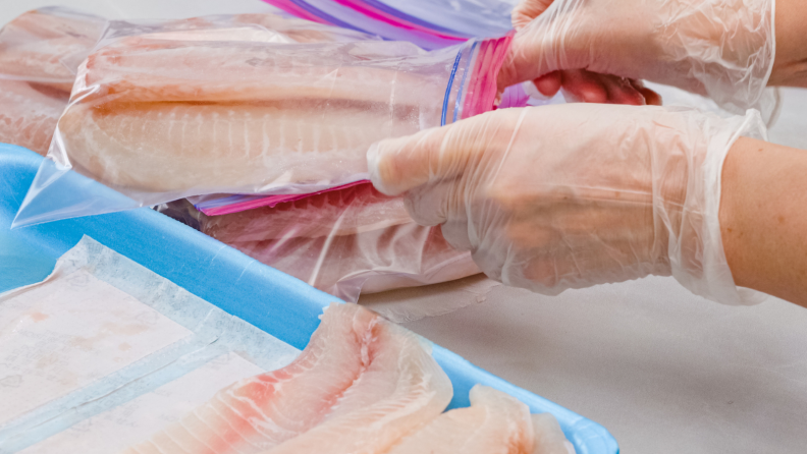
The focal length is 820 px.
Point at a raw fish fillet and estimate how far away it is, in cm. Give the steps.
Pixel: (260, 73)
Edge pixels: (83, 67), (443, 79)
Size in the image = √((443 − 83)² + (79 − 67)²) = 360 px
True size ≈ 18.0 cm
Distance from the camera = focal length × true size ÷ size in the image = 820 × 18.0 ÷ 360 = 41.0 cm
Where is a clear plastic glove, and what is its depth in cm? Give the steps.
Pixel: (576, 192)
Edge pixels: (371, 177), (716, 205)
Size in the image = √((716 − 371)² + (205 − 177)²) = 346 px
True size ≈ 14.7 cm
Distance from the camera = focal length × true size ÷ size in the image = 820 × 14.7 ÷ 346 = 34.8 cm
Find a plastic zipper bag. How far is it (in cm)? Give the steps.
Pixel: (243, 110)
Edge pixels: (51, 147), (495, 73)
Size in the image = √((495 − 51)² + (147 − 73)²) = 450 px
True size ≈ 22.2 cm
Distance from the camera = focal length × true size ÷ size in the image = 820 × 22.2 ÷ 450 = 40.5 cm
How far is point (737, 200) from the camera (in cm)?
32.6
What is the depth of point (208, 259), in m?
0.400
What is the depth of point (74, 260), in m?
0.429
